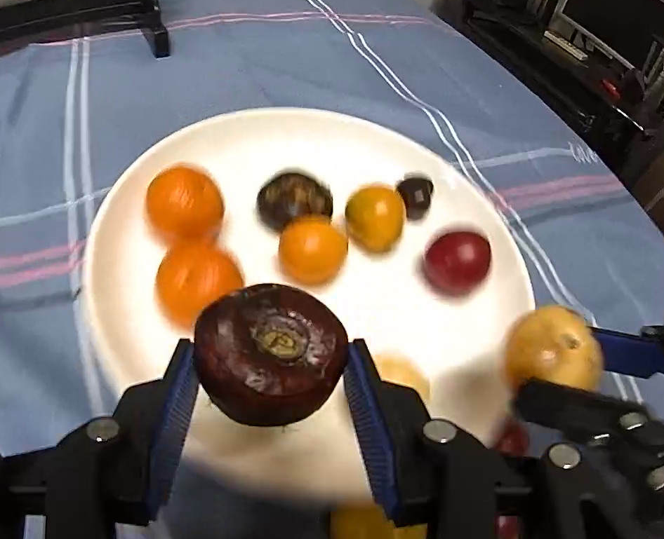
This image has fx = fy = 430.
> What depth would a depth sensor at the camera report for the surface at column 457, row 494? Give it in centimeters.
6.6 cm
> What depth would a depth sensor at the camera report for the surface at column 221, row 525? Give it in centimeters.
16.0 cm
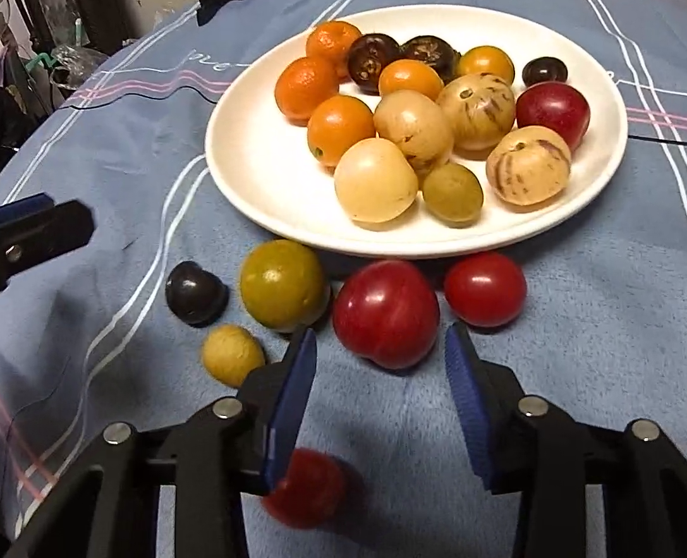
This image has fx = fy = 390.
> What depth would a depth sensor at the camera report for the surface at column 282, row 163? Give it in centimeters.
22.5 cm
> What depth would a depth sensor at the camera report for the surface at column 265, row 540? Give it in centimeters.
12.2 cm
